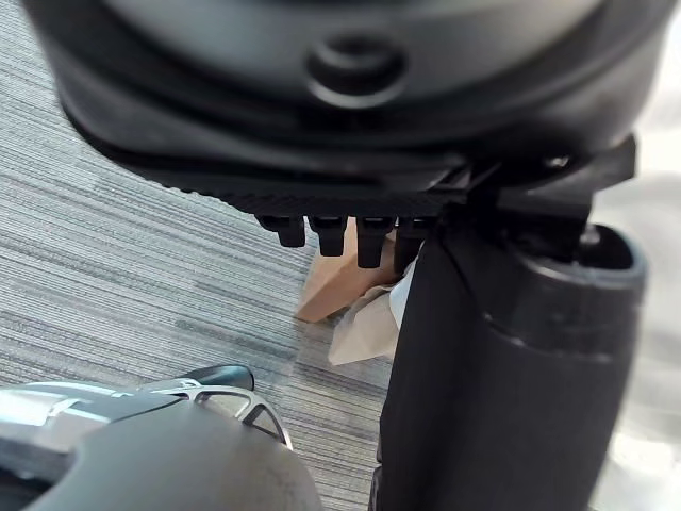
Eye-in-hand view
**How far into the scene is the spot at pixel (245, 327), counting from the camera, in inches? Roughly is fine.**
approximately 24 inches

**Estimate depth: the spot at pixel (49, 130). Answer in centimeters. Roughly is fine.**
approximately 58 centimeters

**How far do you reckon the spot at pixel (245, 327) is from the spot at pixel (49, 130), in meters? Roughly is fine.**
approximately 0.52 meters

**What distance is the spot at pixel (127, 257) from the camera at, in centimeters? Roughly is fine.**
approximately 58 centimeters

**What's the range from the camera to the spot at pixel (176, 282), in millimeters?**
approximately 594 millimeters

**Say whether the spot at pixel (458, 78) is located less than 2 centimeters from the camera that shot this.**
no

